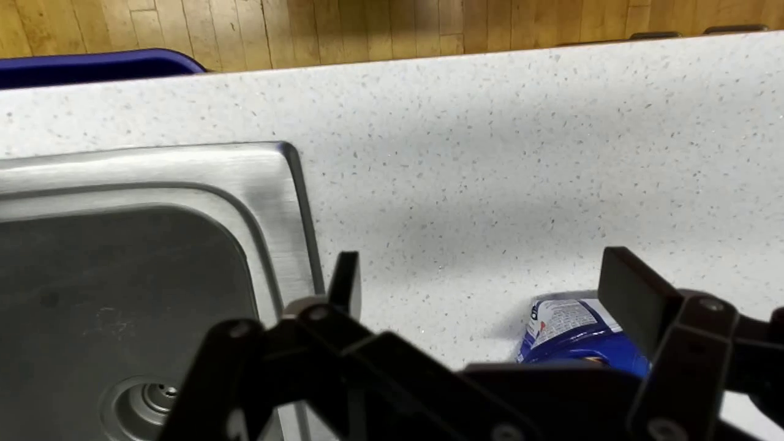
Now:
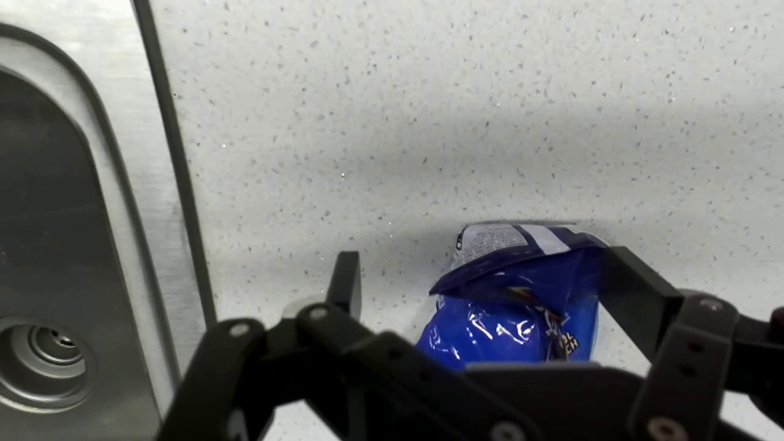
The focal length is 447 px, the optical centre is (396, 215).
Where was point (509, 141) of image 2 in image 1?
[571, 232]
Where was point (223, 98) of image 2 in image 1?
[351, 219]
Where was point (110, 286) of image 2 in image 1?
hidden
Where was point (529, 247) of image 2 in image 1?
[599, 325]
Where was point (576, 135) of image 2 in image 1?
[624, 223]
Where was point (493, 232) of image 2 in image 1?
[566, 310]
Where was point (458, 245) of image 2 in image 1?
[533, 315]
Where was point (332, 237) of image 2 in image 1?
[431, 314]
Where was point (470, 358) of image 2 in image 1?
hidden
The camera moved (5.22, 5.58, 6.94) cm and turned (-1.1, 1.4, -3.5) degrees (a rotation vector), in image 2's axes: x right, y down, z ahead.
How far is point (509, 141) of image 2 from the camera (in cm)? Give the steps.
Match in image 1: (571, 232)
Lens distortion: small
Corrected for the turn = (571, 232) rotated by (1.1, -1.4, 3.5) degrees = (557, 234)
Disparity in y = 234 − 141 = 93 px
Pixels from centre = 234 − 215 = 19 px
Depth = (focal length × move down − pixels from centre × move ahead) / disparity = (447 × 5.58 − 19 × 6.94) / 93 = (2494.26 − 131.86) / 93 = 2362.4 / 93 = 25.4 cm
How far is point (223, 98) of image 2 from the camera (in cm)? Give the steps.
Match in image 1: (351, 219)
Lens distortion: small
Corrected for the turn = (351, 219) rotated by (1.1, -1.4, 3.5) degrees = (340, 207)
Disparity in x = 340 − 223 = 117 px
Pixels from centre = 340 − 396 = -56 px
Depth = (focal length × move right − pixels from centre × move ahead) / disparity = (447 × 5.22 − (-56) × 6.94) / 117 = (2333.34 − (-388.64)) / 117 = 2721.98 / 117 = 23.3 cm
